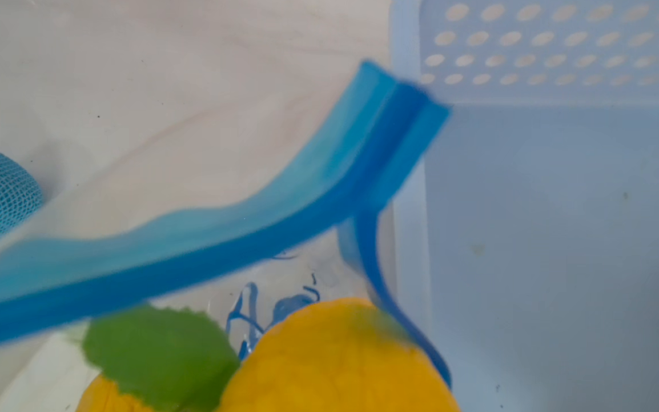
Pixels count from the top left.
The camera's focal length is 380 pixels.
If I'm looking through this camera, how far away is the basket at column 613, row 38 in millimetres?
169

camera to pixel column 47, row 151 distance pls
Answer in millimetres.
209

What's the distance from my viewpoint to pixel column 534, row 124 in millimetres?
216

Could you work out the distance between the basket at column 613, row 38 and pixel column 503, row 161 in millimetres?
67

